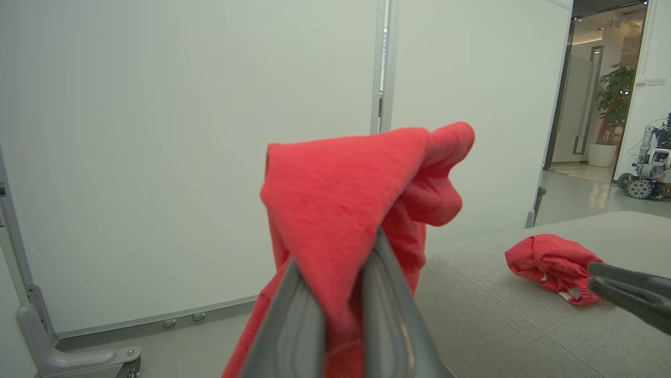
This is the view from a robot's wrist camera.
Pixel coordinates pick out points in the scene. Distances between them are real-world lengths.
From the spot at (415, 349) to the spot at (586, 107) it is 568.3 cm.
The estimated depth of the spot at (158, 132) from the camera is 64.2 cm.
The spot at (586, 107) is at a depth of 392.1 cm.
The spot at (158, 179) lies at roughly 66.5 cm from the camera.
